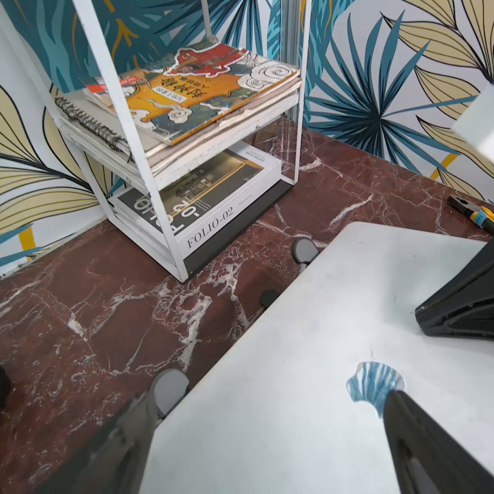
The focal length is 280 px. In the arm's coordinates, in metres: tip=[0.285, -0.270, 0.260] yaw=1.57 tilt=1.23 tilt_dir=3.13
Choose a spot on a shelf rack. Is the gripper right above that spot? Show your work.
Shelf rack: pixel (132, 170)
Going straight down, the gripper lands at: (265, 453)
Error right in the image ≈ -0.141 m
Error up in the image ≈ 0.228 m
Image right, in the arm's axes = (cos(yaw), sin(yaw)) = (cos(1.57), sin(1.57)) = (0.001, 1.000)
Image up, in the arm's axes = (-sin(yaw), cos(yaw)) = (-1.000, 0.001)
Move = error right × image right + error up × image up = -0.141 × (0.001, 1.000) + 0.228 × (-1.000, 0.001) = (-0.228, -0.141) m
New position = tip + move = (0.285, -0.270) + (-0.228, -0.141) = (0.057, -0.411) m
Length of the move = √((-0.228)² + (-0.141)²) = 0.268 m
Lined up (within 0.02 m)? 0.268 ≥ 0.02, so no
